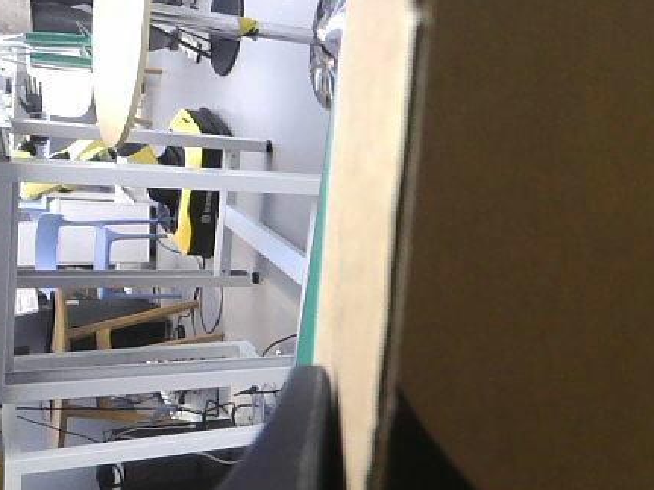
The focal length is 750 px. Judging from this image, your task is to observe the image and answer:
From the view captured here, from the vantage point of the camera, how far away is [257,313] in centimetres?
318.1

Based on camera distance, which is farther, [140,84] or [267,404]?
[267,404]

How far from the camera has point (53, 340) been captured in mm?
3465

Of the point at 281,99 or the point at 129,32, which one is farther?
the point at 281,99

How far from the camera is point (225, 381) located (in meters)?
2.385

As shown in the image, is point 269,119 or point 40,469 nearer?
point 40,469

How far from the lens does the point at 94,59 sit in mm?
2488

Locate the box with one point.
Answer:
[615,201]

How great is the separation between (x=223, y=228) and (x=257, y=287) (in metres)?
0.293

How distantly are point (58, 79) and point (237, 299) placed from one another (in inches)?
54.17

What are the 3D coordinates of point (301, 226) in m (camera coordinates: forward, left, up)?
(2.622, 0.090, 0.064)

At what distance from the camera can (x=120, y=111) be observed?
2110mm

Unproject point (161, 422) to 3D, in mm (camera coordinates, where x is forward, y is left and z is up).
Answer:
(3399, 738, -793)

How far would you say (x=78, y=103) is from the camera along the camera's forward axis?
3680 millimetres

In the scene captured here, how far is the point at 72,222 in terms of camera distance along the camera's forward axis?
4075 mm

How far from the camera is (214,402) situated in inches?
126.60

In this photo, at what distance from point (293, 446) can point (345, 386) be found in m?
0.018

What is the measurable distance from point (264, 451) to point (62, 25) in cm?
374.9
